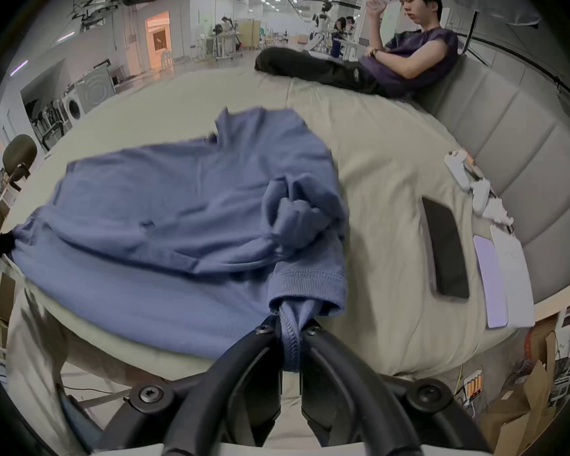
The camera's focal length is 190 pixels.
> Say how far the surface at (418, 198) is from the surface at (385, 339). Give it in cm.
22.3 cm.
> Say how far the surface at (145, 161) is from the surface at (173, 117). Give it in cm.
19.5 cm.
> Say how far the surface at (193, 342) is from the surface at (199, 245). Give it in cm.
8.9 cm.
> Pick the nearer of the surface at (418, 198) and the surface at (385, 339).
The surface at (385, 339).
